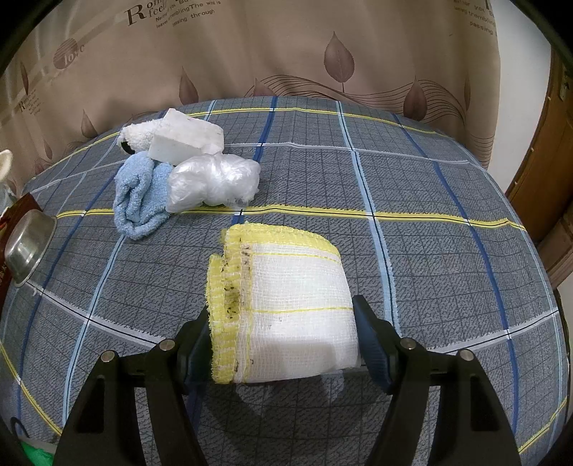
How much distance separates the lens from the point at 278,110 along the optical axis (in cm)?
29.2

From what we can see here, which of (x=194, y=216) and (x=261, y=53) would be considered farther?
(x=261, y=53)

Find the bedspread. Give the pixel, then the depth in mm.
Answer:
(412,215), 161 mm

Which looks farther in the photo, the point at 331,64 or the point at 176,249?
the point at 331,64

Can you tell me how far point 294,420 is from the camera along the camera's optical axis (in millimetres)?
80

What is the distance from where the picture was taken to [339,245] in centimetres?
14.5

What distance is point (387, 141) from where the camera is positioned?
0.807 ft

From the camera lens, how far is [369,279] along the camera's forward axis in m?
0.129

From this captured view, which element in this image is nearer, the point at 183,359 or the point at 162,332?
the point at 183,359

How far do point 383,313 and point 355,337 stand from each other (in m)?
0.034

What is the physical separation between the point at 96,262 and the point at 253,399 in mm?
168

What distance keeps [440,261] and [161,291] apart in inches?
7.66

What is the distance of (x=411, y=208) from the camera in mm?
167

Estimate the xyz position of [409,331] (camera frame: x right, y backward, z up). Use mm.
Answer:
(71, -105, -51)

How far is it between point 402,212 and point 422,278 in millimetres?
63

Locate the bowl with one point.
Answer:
(27, 247)

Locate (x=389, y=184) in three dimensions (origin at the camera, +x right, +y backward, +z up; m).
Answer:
(0.099, -0.187, 0.056)

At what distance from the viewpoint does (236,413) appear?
3.24 inches

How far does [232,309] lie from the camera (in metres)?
0.083
